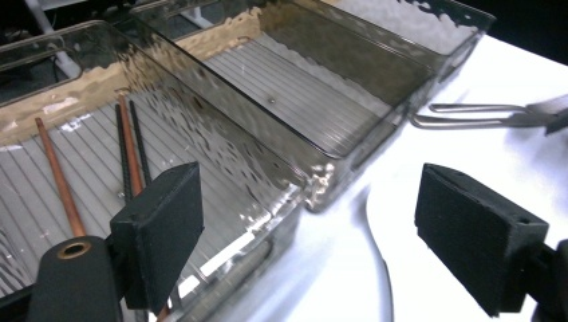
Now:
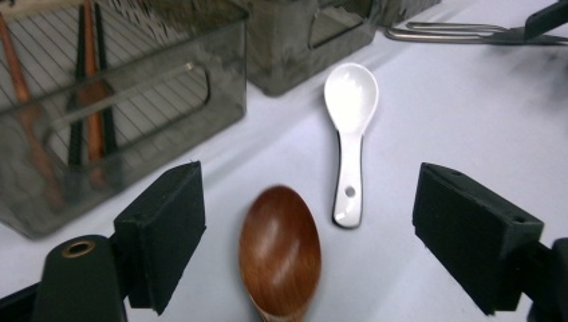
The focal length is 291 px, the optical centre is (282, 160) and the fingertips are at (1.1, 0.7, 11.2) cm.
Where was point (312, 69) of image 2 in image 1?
[352, 180]
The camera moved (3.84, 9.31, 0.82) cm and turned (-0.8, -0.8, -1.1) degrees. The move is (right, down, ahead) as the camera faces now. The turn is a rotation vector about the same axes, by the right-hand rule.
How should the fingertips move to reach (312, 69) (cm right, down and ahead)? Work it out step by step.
Same point in image 1: (352, 180)
Lens distortion: small
Without the rotation = (352, 180) rotated by (0.8, 0.8, 1.1) degrees = (356, 177)
Shift in y = 177 - 69 = 108 px
Pixels from centre = 177 - 160 = 17 px
Depth = (focal length × move down - pixels from centre × move ahead) / shift = (291 × 9.31 - 17 × 0.82) / 108 = (2709.21 - 13.94) / 108 = 2695.27 / 108 = 25.0 cm
Right of the camera = (x - centre x) × depth / focal length = (312 - 282) × 25.0 / 291 = 2.6 cm
Down from the camera = (y - centre y) × depth / focal length = (69 - 160) × 25.0 / 291 = -7.8 cm
Offset = (right, down, depth) - fingertips = (2.6, -7.8, 25.0) - (1.1, 0.7, 11.2) = (1.5, -8.5, 13.8) cm
Between the fingers? no
